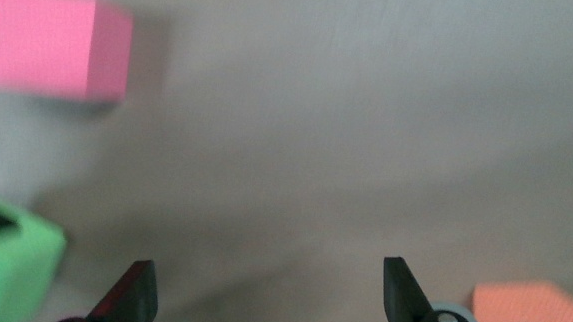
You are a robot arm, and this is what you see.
1. Is the green block at (18, 256) horizontally offset to the right of the gripper? (yes/no)
no
2. The pink block at (60, 40) right or left of gripper?
left
3. On screen, must the pink block at (60, 40) move down or up to reach the green block at (18, 256)?
down
